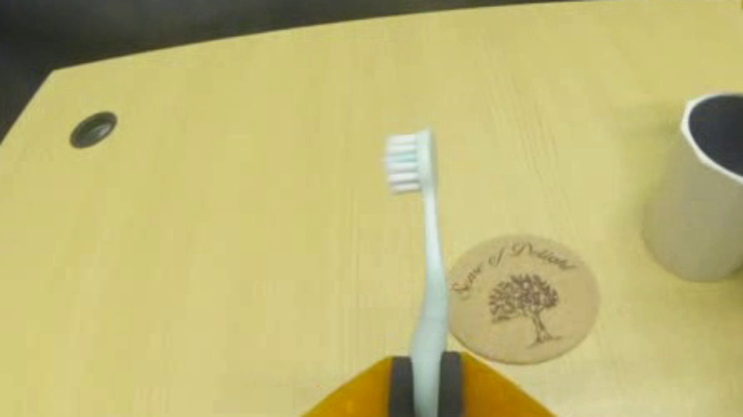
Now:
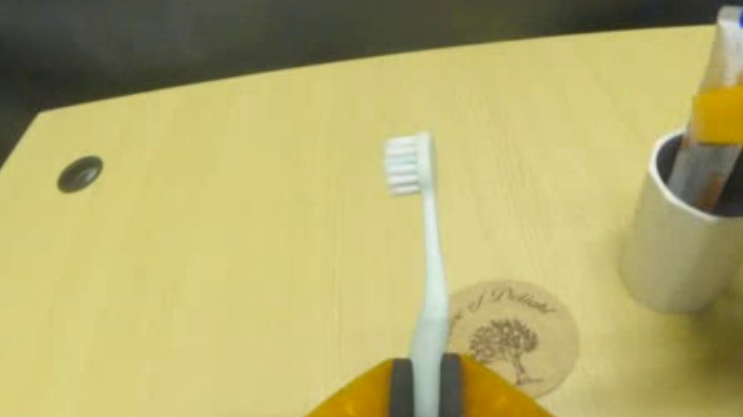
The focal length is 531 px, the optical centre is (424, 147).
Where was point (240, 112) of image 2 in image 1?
[256, 71]
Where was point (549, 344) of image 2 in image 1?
[569, 301]
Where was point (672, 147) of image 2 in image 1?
[702, 108]
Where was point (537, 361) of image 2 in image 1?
[557, 318]
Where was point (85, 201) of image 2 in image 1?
[96, 160]
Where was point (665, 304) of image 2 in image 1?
[689, 271]
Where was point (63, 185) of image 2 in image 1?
[76, 141]
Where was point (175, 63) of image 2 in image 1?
[190, 25]
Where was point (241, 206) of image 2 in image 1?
[257, 163]
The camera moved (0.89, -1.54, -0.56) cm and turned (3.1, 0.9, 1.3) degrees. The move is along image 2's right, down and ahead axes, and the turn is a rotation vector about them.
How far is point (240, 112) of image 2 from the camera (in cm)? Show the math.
In image 1: (256, 71)
Lens distortion: too large to triangulate
Depth ≈ 54.4 cm
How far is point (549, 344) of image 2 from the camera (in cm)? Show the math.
In image 1: (569, 301)
Lens distortion: too large to triangulate
Depth ≈ 29.4 cm
